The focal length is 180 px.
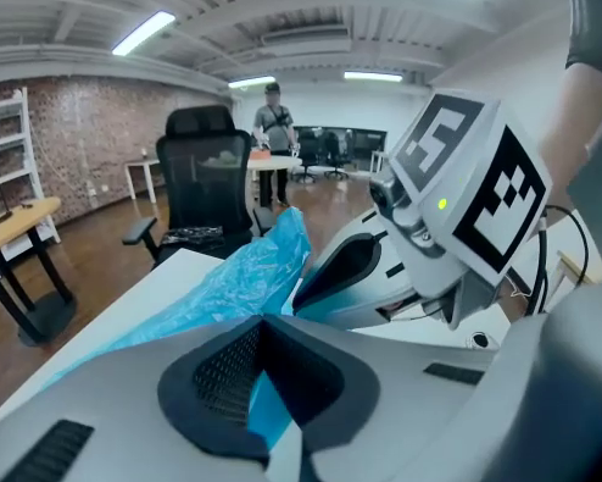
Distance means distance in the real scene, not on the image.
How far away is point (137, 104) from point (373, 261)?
4.448 meters

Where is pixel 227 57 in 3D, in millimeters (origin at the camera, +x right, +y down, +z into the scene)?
(-1330, -3750, 2482)

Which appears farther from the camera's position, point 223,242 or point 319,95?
point 319,95

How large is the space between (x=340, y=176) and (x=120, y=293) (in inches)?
201.93

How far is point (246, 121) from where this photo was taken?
15.388 ft

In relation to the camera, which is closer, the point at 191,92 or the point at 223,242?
the point at 223,242

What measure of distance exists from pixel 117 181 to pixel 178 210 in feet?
10.056

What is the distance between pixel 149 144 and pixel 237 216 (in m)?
3.635

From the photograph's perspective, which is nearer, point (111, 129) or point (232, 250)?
point (232, 250)

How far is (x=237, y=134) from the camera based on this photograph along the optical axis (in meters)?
0.817

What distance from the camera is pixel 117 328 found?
15.0 cm

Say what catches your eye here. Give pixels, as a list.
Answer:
- blue film (241, 277)

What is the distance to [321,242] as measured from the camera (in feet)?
6.298

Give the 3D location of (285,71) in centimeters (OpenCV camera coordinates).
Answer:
(-19.7, -449.7, 373.9)

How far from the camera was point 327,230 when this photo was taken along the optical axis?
7.082 feet

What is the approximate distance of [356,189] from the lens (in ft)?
12.470

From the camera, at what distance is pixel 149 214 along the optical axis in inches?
82.27

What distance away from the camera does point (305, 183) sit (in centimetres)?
393.3
